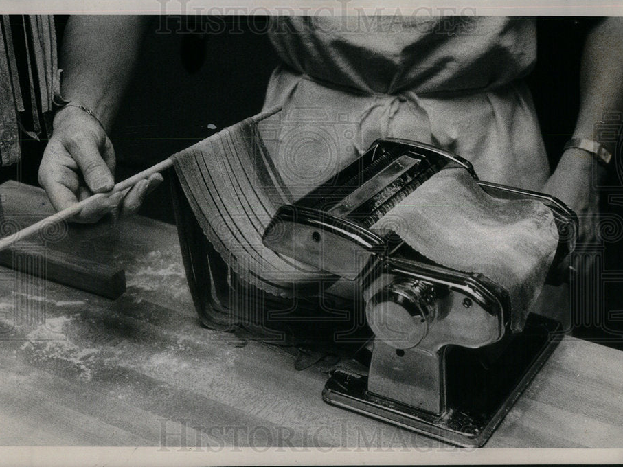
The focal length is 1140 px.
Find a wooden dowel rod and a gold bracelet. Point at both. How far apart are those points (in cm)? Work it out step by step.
Wooden dowel rod: at (80, 205), depth ≈ 128.0 cm
Gold bracelet: at (591, 148), depth ≈ 133.7 cm
Difference across the image ≈ 59.1 cm
Depth difference = 133.7 − 128.0 = 5.7 cm
Total distance = √(difference across the image² + depth difference²) = √(59.1² + 5.7²) = 59.4 cm
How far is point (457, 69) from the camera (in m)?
1.336
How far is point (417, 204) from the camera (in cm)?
124.2
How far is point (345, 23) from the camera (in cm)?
132.3
